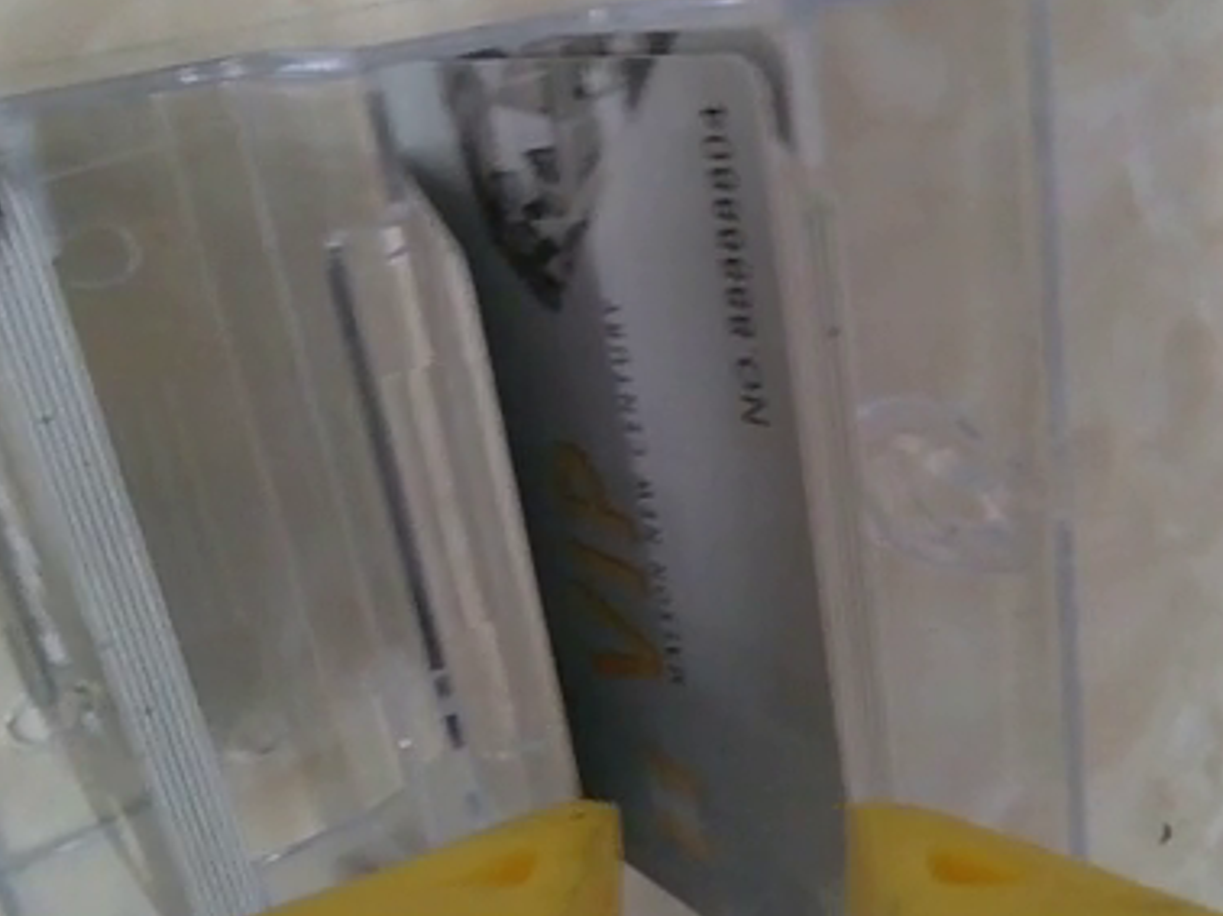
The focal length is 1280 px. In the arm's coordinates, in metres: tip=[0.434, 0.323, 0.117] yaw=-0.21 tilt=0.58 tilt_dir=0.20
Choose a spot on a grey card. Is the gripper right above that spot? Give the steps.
Grey card: at (603, 182)
Where the gripper would land: (349, 488)
Gap right in the image ≈ 0.001 m
Gap up in the image ≈ 0.047 m
Image right, in the arm's axes = (cos(yaw), sin(yaw)) = (cos(-0.21), sin(-0.21)) = (0.978, -0.208)
Image up, in the arm's axes = (-sin(yaw), cos(yaw)) = (0.208, 0.978)
Move = gap right * image right + gap up * image up = 0.001 * (0.978, -0.208) + 0.047 * (0.208, 0.978) = (0.011, 0.046) m
New position = tip + move = (0.434, 0.323) + (0.011, 0.046) = (0.445, 0.369) m
Length of the move = sqrt(0.011^2 + 0.046^2) = 0.047 m
Lined up (within 0.02 m)? 0.047 >= 0.02, so no
